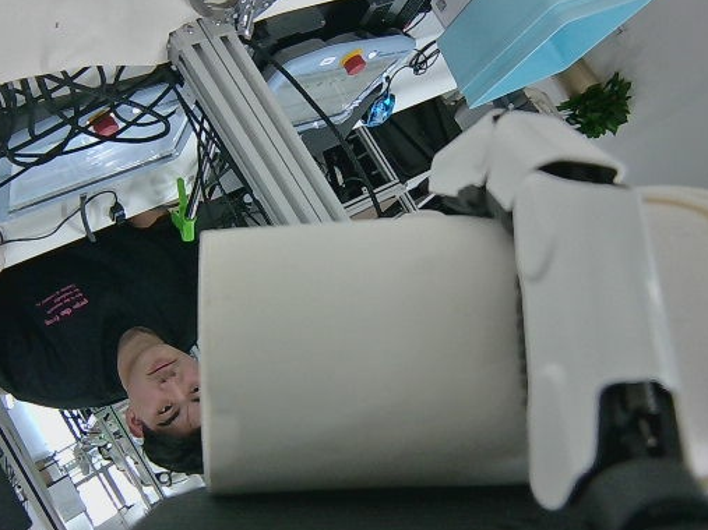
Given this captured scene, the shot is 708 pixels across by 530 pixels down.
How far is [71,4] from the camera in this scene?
0.512 m

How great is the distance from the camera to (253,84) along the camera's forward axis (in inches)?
24.57

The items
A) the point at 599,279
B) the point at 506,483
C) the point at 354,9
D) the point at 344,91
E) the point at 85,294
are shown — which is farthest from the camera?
the point at 85,294

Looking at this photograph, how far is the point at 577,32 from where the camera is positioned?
46.40 inches

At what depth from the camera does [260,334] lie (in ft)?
0.384

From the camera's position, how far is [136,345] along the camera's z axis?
1308mm

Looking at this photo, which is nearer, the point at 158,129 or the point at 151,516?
the point at 151,516

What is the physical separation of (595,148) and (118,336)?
1.326m

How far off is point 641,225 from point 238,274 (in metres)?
0.071

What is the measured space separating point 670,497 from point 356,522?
0.172ft

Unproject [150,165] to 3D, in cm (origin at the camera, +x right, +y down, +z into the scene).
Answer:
(-31.2, -15.3, 99.7)

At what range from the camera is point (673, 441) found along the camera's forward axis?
93 millimetres

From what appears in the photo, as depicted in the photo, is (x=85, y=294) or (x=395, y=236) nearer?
(x=395, y=236)

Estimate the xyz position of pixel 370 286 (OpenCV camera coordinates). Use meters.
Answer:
(0.003, 0.004, 0.119)

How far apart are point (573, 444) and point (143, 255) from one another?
1.414 meters

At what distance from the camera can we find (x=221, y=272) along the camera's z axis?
0.123 m

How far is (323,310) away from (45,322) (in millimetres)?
1281

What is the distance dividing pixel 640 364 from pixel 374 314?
0.148ft

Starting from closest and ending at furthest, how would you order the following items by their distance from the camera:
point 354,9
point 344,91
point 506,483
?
point 506,483 → point 354,9 → point 344,91

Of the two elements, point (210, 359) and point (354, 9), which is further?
point (354, 9)

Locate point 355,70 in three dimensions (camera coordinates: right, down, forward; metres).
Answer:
(0.002, -0.261, 0.872)

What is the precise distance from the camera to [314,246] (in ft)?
0.406

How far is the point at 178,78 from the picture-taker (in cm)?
64.6
